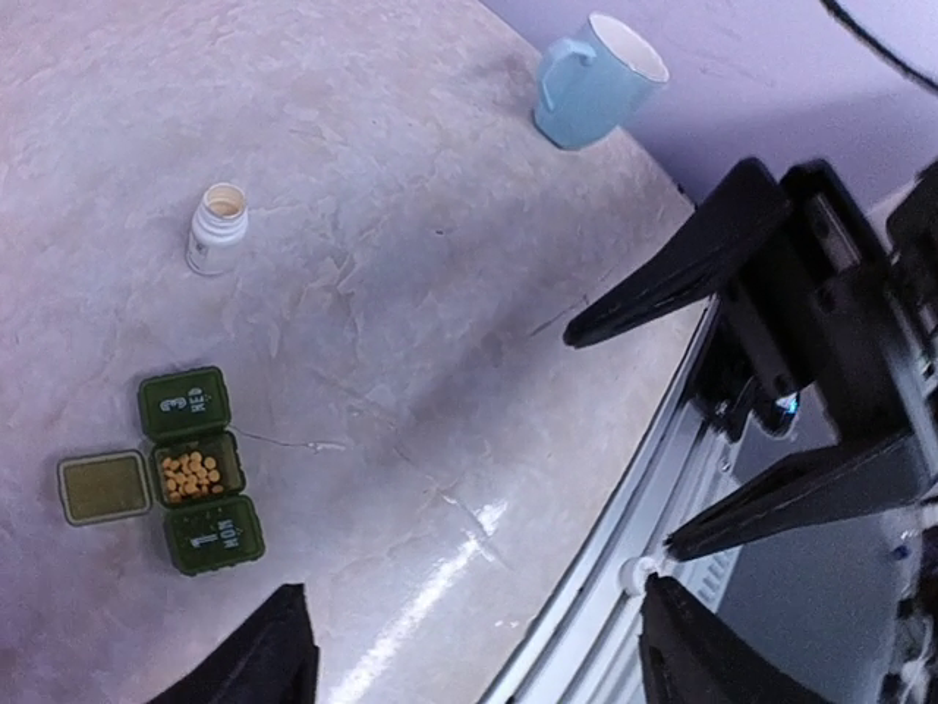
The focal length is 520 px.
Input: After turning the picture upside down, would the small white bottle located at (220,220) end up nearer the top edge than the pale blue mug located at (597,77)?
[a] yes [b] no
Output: [a]
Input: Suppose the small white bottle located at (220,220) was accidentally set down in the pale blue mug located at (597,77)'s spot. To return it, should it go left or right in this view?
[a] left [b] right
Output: [a]
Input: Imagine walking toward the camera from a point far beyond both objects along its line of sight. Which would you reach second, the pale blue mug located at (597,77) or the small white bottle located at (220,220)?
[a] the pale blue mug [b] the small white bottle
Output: [b]
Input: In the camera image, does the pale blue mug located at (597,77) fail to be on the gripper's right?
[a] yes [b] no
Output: [b]
